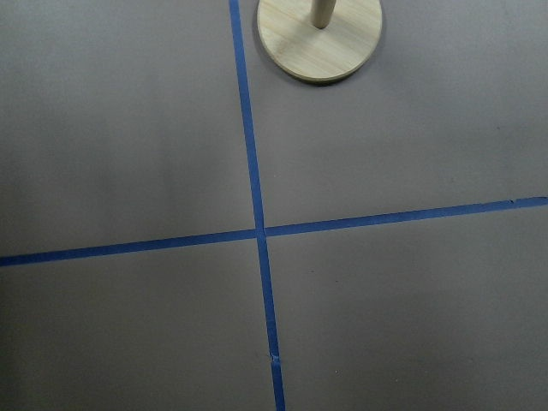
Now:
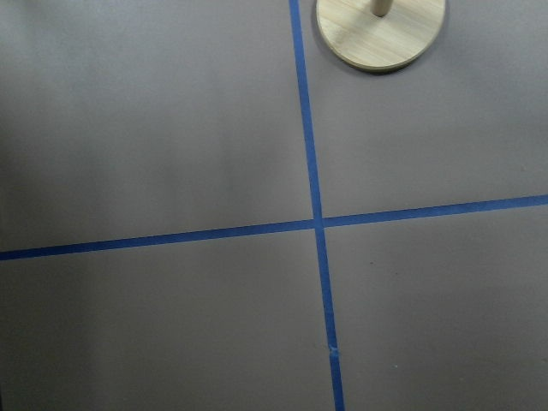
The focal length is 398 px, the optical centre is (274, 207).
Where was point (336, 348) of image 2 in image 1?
[277, 356]
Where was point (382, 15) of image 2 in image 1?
[322, 27]
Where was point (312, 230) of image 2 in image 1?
[255, 240]
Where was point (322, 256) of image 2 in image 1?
[264, 265]
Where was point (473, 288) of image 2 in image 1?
[407, 294]
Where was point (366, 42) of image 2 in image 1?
[306, 53]
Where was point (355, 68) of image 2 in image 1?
[296, 78]
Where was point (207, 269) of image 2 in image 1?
[146, 281]
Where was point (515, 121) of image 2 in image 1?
[446, 134]
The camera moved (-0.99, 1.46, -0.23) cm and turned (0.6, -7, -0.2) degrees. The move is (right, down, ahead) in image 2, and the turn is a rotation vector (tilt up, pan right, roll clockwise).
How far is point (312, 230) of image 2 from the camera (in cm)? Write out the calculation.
Match in image 1: (255, 240)
Lens distortion: small
Without the rotation = (255, 240) rotated by (-0.6, 7, 0.2) degrees = (304, 244)
Shift in y = 244 - 230 = 14 px
Pixels from centre = 244 - 207 = 37 px
Depth = (focal length × move down - pixels from centre × move ahead) / shift = (398 × 1.46 - 37 × (-0.23)) / 14 = (581.08 - (-8.51)) / 14 = 589.59 / 14 = 42.1 cm
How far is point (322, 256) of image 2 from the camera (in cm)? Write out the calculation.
Match in image 1: (264, 265)
Lens distortion: small
Without the rotation = (264, 265) rotated by (-0.6, 7, 0.2) degrees = (313, 270)
Shift in y = 270 - 256 = 14 px
Pixels from centre = 270 - 207 = 63 px
Depth = (focal length × move down - pixels from centre × move ahead) / shift = (398 × 1.46 - 63 × (-0.23)) / 14 = (581.08 - (-14.49)) / 14 = 595.57 / 14 = 42.5 cm
